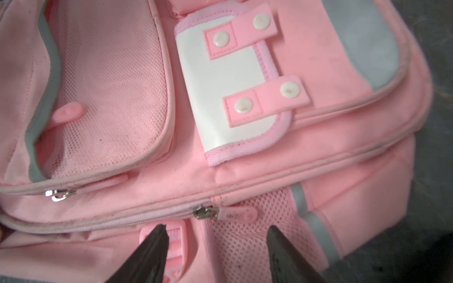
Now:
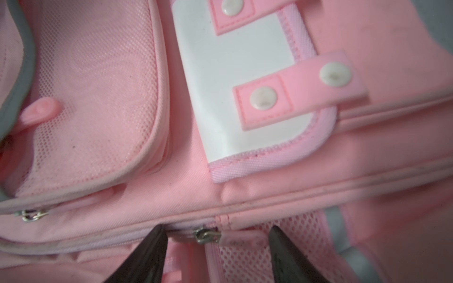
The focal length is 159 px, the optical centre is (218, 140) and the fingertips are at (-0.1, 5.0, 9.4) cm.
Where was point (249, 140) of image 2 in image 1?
[234, 134]
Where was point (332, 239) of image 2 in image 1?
[296, 207]
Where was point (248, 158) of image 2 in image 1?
[233, 146]
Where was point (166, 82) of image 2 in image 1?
[173, 93]
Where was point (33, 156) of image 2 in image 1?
[64, 147]
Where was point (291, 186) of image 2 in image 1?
[266, 168]
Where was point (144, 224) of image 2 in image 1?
[151, 206]
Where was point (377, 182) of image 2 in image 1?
[325, 164]
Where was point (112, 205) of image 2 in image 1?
[127, 188]
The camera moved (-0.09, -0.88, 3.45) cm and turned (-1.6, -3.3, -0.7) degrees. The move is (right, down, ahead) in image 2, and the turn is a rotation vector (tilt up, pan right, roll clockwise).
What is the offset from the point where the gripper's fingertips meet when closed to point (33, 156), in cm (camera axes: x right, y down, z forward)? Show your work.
Match in image 1: (64, 147)
Lens distortion: small
Without the rotation = (64, 147) rotated by (1.6, 3.3, 0.7) degrees = (81, 141)
Parallax in x = 81 - 33 = 48 px
Pixels from centre = 81 - 218 = -137 px
Depth = (focal length · move right - pixels from centre · move ahead) / parallax = (159 · (-0.09) - (-137) · 3.45) / 48 = (-14.31 - (-472.65)) / 48 = 458.34 / 48 = 9.5 cm
Right of the camera ≈ -11.0 cm
Down from the camera ≈ 0.8 cm
From the fingertips = (right, down, depth) - fingertips = (-11.0, 0.8, 9.5) - (-0.1, 5.0, 9.4) = (-10.9, -4.2, 0.1) cm
Between the fingers? no
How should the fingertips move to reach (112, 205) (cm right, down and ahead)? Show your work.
Match in image 1: (127, 188)
Lens distortion: small
Without the rotation = (127, 188) rotated by (1.6, 3.3, 0.7) degrees = (139, 181)
Parallax in x = 139 - 112 = 27 px
Pixels from centre = 139 - 218 = -79 px
Depth = (focal length · move right - pixels from centre · move ahead) / parallax = (159 · (-0.09) - (-79) · 3.45) / 27 = (-14.31 - (-272.55)) / 27 = 258.24 / 27 = 9.6 cm
Right of the camera ≈ -6.4 cm
Down from the camera ≈ 3.6 cm
From the fingertips = (right, down, depth) - fingertips = (-6.4, 3.6, 9.6) - (-0.1, 5.0, 9.4) = (-6.3, -1.4, 0.2) cm
Between the fingers? no
